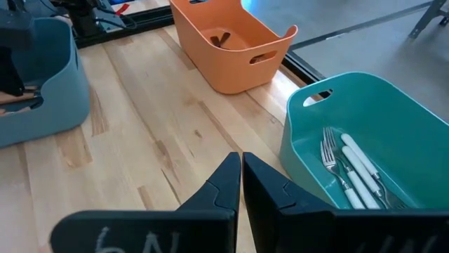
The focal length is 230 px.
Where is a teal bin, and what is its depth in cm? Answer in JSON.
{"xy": [398, 132], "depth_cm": 34.9}
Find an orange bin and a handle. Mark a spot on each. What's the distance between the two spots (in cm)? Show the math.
Orange bin: at (237, 57), depth ≈ 38.2 cm
Handle: at (348, 140), depth ≈ 40.5 cm
Gap across the image ≈ 24.3 cm
Depth gap = 40.5 - 38.2 = 2.3 cm
Distance = √(gap across the image² + depth gap²) = √(24.3² + 2.3²) = 24.4 cm
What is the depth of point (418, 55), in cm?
217.9
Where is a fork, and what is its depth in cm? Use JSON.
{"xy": [327, 158], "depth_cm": 38.5}
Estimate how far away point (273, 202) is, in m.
0.064
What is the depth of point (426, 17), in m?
2.275
